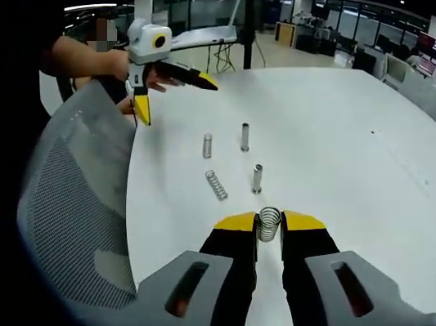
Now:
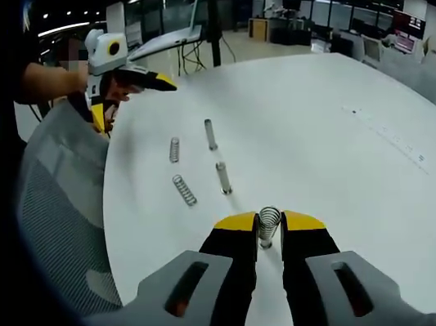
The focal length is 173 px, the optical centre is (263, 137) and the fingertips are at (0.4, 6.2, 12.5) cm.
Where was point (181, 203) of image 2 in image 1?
[212, 196]
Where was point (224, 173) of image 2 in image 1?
[259, 174]
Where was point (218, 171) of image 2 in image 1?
[255, 173]
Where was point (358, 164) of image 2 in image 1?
[371, 181]
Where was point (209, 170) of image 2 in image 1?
[240, 169]
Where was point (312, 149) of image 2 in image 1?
[333, 162]
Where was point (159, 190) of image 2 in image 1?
[190, 183]
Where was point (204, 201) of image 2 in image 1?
[233, 197]
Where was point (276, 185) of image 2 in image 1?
[299, 189]
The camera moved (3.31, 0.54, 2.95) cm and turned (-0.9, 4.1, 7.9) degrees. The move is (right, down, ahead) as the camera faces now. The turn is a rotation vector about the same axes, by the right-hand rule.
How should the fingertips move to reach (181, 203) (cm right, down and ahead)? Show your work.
In image 1: (212, 196)
Lens distortion: too large to triangulate
Depth ≈ 21.0 cm
Right of the camera ≈ -11.5 cm
Down from the camera ≈ 9.2 cm
From the fingertips = (right, down, depth) − fingertips = (-11.5, 9.2, 21.0) − (0.4, 6.2, 12.5) = (-11.9, 3.0, 8.5) cm
Would closing now pinch that exact spot? no
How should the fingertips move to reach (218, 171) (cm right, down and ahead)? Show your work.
In image 1: (255, 173)
Lens distortion: too large to triangulate
Depth ≈ 19.7 cm
Right of the camera ≈ -5.3 cm
Down from the camera ≈ 4.1 cm
From the fingertips = (right, down, depth) − fingertips = (-5.3, 4.1, 19.7) − (0.4, 6.2, 12.5) = (-5.7, -2.1, 7.2) cm
Would closing now pinch that exact spot? no
